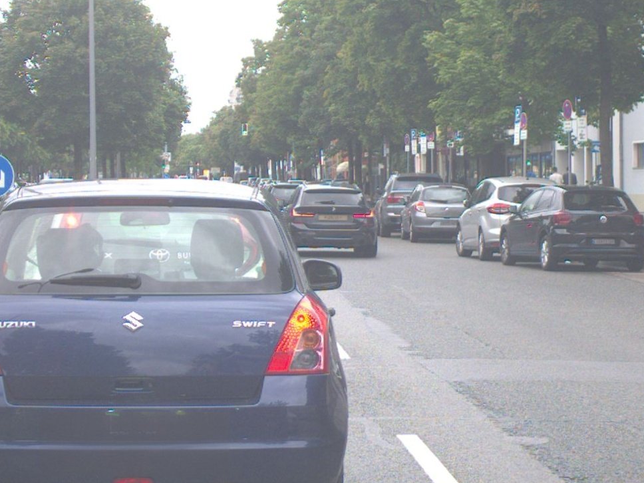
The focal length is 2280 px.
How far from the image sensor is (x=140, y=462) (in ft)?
28.2

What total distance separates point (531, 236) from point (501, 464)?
2831cm

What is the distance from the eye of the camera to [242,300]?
8830 mm

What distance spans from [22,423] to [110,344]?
1.46 ft

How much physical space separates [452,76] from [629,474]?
175ft

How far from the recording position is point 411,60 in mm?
64757

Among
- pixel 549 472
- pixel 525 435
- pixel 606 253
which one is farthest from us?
pixel 606 253

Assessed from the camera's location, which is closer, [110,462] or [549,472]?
[110,462]

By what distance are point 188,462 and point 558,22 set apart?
125 feet

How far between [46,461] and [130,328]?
23.3 inches

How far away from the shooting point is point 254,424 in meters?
8.62

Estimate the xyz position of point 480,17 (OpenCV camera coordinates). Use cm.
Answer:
(441, -618, 6344)

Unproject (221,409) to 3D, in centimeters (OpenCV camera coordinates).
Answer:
(-38, 63, 866)

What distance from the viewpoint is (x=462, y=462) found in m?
12.3

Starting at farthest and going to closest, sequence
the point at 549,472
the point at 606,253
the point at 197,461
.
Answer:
the point at 606,253
the point at 549,472
the point at 197,461

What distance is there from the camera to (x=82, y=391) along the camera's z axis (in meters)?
8.60

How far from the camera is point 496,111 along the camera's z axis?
194 ft

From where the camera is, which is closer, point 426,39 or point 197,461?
point 197,461

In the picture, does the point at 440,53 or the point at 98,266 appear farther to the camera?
the point at 440,53

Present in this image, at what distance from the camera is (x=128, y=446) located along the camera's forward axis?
340 inches

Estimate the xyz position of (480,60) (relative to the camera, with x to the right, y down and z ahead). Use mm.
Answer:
(4042, -4556, 58069)

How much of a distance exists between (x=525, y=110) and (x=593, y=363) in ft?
126

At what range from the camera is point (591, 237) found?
3810cm
